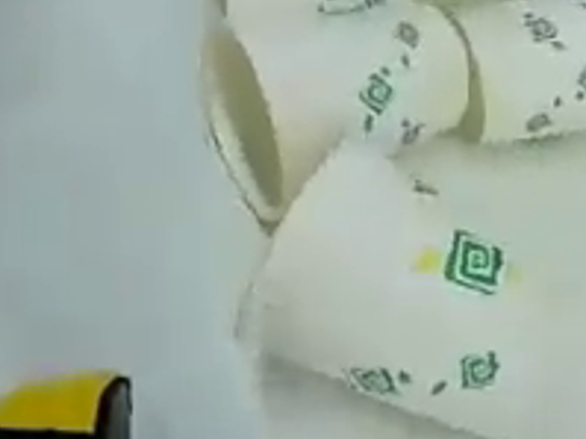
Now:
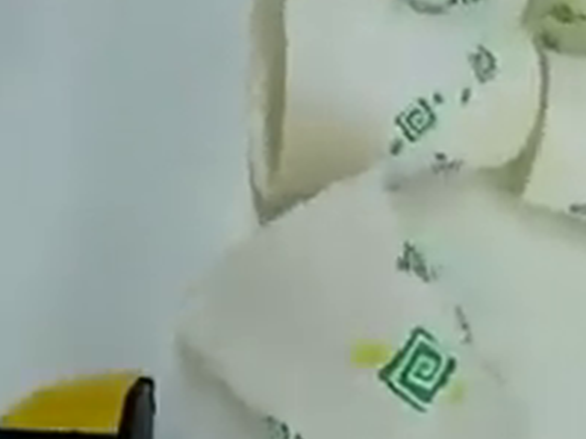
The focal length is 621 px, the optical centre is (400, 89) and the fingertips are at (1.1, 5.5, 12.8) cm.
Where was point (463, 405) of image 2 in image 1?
[522, 282]
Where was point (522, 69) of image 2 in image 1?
[439, 28]
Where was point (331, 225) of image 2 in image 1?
[350, 183]
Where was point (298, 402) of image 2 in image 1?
[387, 344]
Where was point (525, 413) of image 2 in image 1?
[570, 289]
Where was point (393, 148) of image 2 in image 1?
[366, 125]
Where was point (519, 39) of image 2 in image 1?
[426, 10]
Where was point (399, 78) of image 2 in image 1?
[350, 67]
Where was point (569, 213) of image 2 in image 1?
[528, 134]
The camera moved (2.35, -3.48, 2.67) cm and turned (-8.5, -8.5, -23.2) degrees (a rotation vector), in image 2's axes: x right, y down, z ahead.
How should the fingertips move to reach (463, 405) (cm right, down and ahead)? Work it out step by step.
Match in image 1: (522, 282)
Lens distortion: too large to triangulate
Depth ≈ 13.9 cm
Right of the camera ≈ 1.6 cm
Down from the camera ≈ 7.8 cm
From the fingertips = (right, down, depth) - fingertips = (1.6, 7.8, 13.9) - (1.1, 5.5, 12.8) = (0.5, 2.3, 1.1) cm
Is that point where the fingertips would close? no
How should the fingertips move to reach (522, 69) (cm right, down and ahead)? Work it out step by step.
Match in image 1: (439, 28)
Lens distortion: small
Corrected for the turn = (439, 28) rotated by (8.5, 8.5, 23.2) degrees = (574, -27)
Parallax in y = -27 - 69 = -96 px
Pixels from centre = -27 - 89 = -116 px
Depth = (focal length × move down - pixels from centre × move ahead) / parallax = (621 × (-3.48) - (-116) × 2.67) / (-96) = (-2161.08 - (-309.72)) / (-96) = -1851.36 / (-96) = 19.3 cm
Right of the camera = (x - centre x) × depth / focal length = (522 - 400) × 19.3 / 621 = 3.8 cm
Down from the camera = (y - centre y) × depth / focal length = (69 - 89) × 19.3 / 621 = -0.6 cm
From the fingertips = (right, down, depth) - fingertips = (3.8, -0.6, 19.3) - (1.1, 5.5, 12.8) = (2.7, -6.1, 6.5) cm
Is that point where the fingertips would close? no
